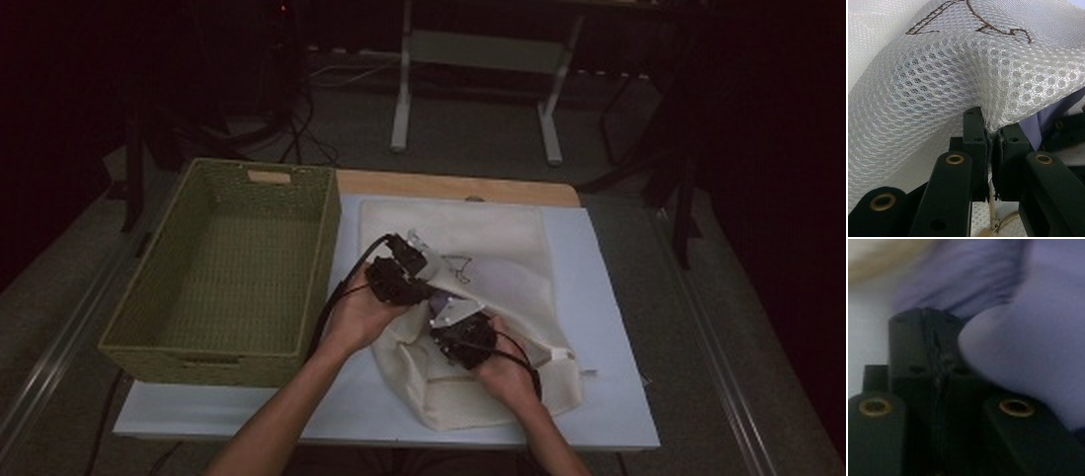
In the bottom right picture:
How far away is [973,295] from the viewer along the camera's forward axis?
10.5cm

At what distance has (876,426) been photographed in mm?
67

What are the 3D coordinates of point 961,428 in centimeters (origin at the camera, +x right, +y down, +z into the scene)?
(-0.1, 1.4, 8.1)

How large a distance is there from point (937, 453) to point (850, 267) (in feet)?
0.176

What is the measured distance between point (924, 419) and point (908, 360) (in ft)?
0.040

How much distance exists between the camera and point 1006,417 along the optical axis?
0.240 feet

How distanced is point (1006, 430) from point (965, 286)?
0.047 metres

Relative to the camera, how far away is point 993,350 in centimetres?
8.3

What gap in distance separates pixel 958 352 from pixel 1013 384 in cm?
1.3

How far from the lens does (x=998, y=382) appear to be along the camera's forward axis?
0.083 meters

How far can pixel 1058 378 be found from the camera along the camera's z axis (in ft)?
0.276

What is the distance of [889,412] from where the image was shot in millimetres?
70

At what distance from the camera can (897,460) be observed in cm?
6.1

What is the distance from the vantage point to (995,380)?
3.25 inches

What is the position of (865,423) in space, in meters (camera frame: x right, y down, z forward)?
(-0.017, 0.011, 0.067)

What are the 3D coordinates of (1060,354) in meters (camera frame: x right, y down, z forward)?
(0.017, -0.001, 0.083)

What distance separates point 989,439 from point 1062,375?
2.1 centimetres
